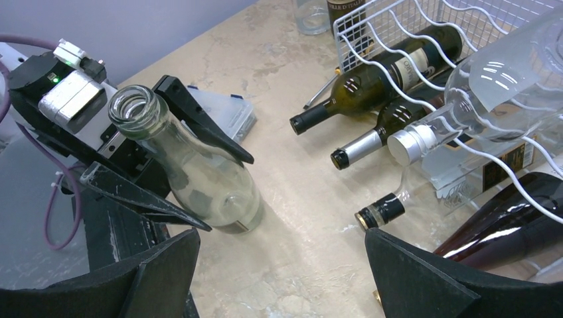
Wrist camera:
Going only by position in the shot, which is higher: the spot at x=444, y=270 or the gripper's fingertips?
In the shot, the gripper's fingertips appear higher than the spot at x=444, y=270.

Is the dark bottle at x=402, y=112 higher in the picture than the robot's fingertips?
Yes.

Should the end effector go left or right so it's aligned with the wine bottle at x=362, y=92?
From what I can see, right.

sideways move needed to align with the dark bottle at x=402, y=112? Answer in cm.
About 16.4 cm to the right, I think.

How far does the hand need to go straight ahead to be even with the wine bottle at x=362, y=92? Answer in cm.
Something like 30.8 cm.

